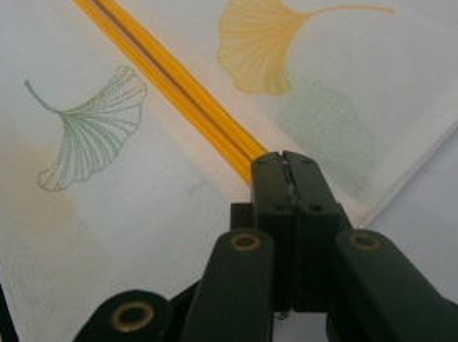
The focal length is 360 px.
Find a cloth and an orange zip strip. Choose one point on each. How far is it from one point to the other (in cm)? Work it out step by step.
Cloth: pixel (106, 184), depth ≈ 13.0 cm
Orange zip strip: pixel (234, 142), depth ≈ 11.9 cm
Offset in the image plane ≈ 4.9 cm
Depth offset = 13.0 - 11.9 = 1.1 cm
Total distance = √(offset in the image plane² + depth offset²) = √(4.9² + 1.1²) = 5.0 cm
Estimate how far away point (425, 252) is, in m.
0.097
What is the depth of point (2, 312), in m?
0.113
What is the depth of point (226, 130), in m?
0.125
